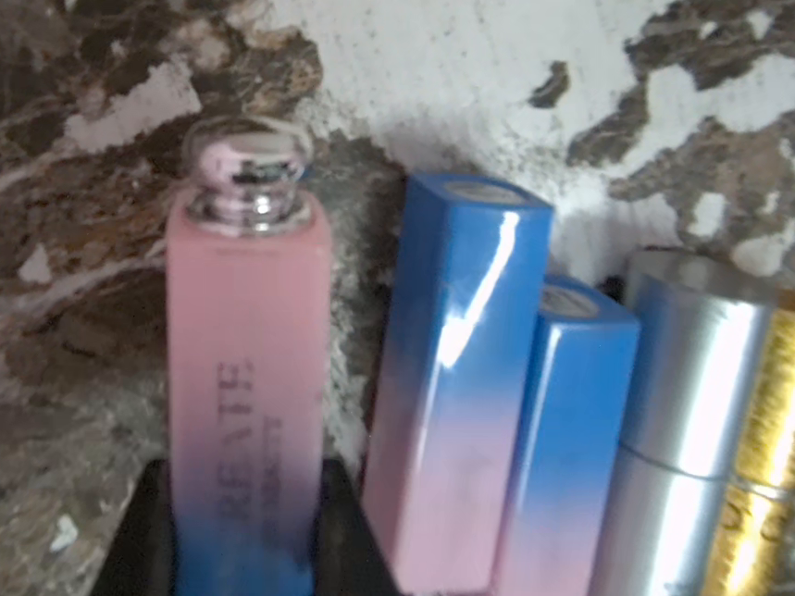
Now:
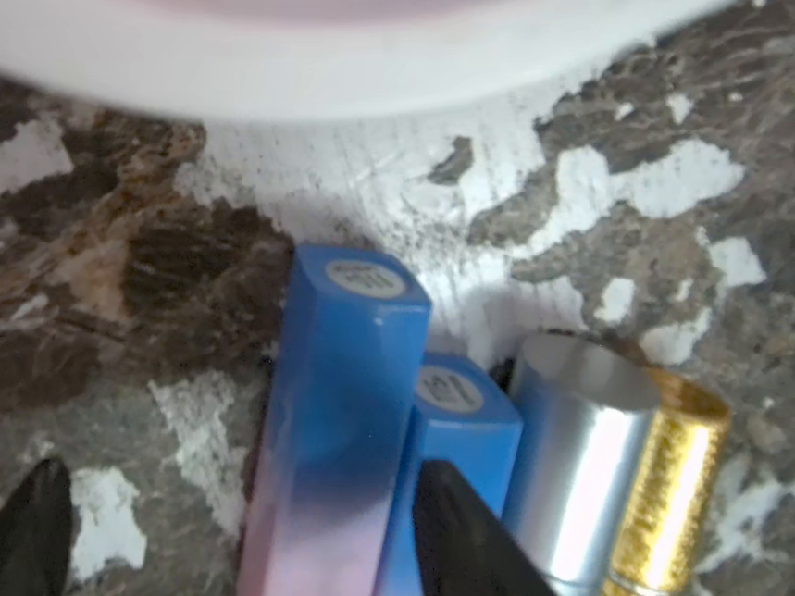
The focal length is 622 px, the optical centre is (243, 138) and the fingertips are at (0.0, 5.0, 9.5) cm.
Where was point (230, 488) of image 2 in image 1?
[350, 416]
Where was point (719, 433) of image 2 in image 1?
out of view
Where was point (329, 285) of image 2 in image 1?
[452, 197]
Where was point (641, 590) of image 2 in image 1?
[763, 490]
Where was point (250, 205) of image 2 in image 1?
[364, 137]
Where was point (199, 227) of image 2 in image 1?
[318, 159]
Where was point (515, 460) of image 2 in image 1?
[634, 364]
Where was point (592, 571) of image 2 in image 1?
[720, 470]
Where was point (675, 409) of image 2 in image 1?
[784, 308]
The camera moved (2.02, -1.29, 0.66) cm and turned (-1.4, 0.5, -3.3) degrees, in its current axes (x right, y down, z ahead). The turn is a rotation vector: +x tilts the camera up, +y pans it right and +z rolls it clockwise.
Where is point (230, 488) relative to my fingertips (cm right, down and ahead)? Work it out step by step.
Match in image 1: (350, 416)
Lens distortion: small
With the camera's turn undone = (350, 416) rotated by (1.4, -0.5, 3.3) degrees = (328, 403)
Disparity in x = 328 − 230 = 98 px
Pixels from centre = 328 − 243 = 85 px
Depth = (focal length × move right − pixels from centre × move ahead) ÷ disparity = (622 × 2.02 − 85 × 0.66) ÷ 98 = (1256.44 − 56.1) ÷ 98 = 1200.34 ÷ 98 = 12.2 cm
Right of the camera ≈ -0.2 cm
Down from the camera ≈ 6.4 cm
From the fingertips = (right, down, depth) − fingertips = (-0.2, 6.4, 12.2) − (0.0, 5.0, 9.5) = (-0.2, 1.4, 2.7) cm
Would the fingertips close on that exact spot? no
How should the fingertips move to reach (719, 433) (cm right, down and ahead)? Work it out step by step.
Match in image 1: out of view, so can't triangulate
Depth by eye ≈ 11.3 cm
Right of the camera ≈ 8.7 cm
Down from the camera ≈ 5.0 cm
From the fingertips = (right, down, depth) − fingertips = (8.7, 5.0, 11.3) − (0.0, 5.0, 9.5) = (8.7, 0.0, 1.8) cm
Would the fingertips close on that exact spot? no
